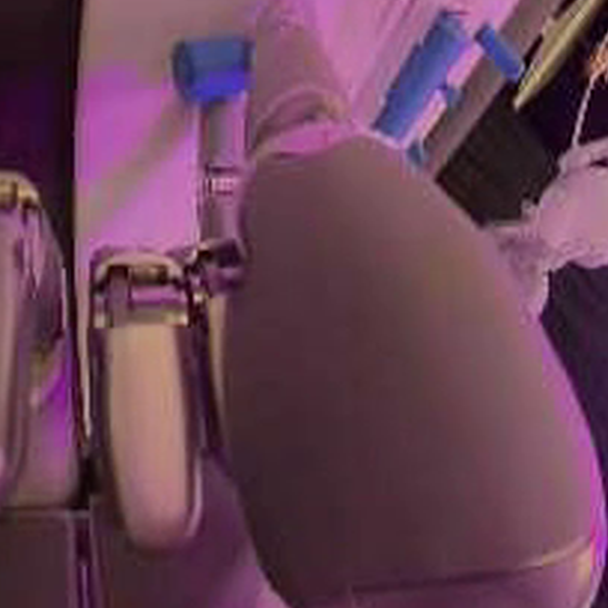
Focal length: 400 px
Looking from the camera, how much further away is the spot at (377, 81) than the spot at (123, 183) in centimetres?
5.0 cm.
distance camera the spot at (70, 239)
Give it in centimetres.
13.0 cm.
The spot at (424, 31) is further than the spot at (99, 228) by how much in centimetres?
2.9 cm.
The spot at (144, 174) and the spot at (174, 67): which of them is farther from the lens?
The spot at (144, 174).
How far do you reckon the spot at (70, 239) is from the spot at (144, 174) in centimetres?
3.5 cm.
How far are the spot at (174, 67) and the spot at (424, 31) from each other in centimetres?
12.0 cm.
Not the pixel distance, the real one: how far is the spot at (123, 183) from the spot at (377, 81) in centimetres?
12.1 cm.
